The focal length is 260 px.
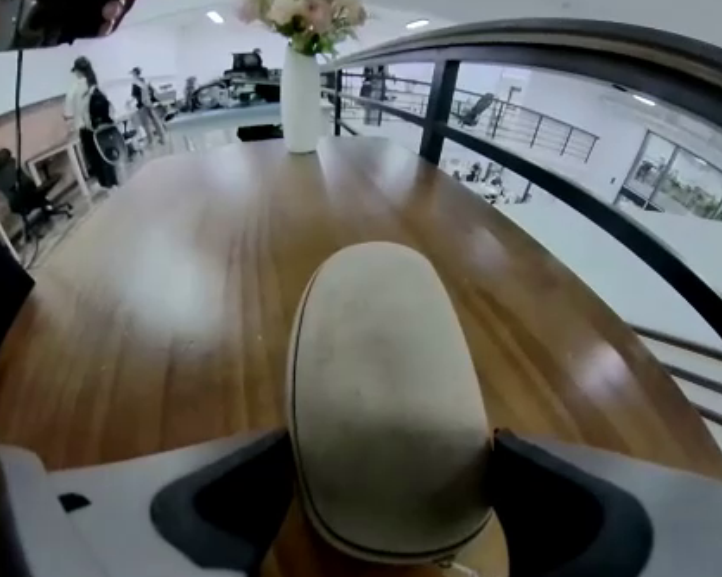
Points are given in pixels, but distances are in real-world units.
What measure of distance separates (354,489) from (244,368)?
0.297 ft

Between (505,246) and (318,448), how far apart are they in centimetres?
25.8

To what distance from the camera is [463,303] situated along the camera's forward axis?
0.607ft

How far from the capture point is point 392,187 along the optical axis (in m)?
0.356

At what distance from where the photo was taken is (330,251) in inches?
9.09

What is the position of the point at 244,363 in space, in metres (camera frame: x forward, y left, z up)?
(0.143, 0.068, -0.042)

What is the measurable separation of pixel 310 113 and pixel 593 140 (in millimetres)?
7425

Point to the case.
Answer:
(387, 393)

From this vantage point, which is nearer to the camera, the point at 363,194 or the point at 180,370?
the point at 180,370

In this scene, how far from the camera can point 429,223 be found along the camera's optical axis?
279 mm

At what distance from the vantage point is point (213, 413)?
0.391 feet

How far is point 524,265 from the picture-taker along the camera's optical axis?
227mm

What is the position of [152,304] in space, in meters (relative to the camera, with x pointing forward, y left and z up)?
(0.176, 0.160, -0.011)

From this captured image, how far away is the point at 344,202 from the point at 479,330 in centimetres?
21.9

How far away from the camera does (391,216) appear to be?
28.6cm

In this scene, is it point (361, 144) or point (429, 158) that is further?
point (429, 158)

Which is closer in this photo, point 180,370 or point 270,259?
point 180,370

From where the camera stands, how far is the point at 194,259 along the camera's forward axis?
219 mm
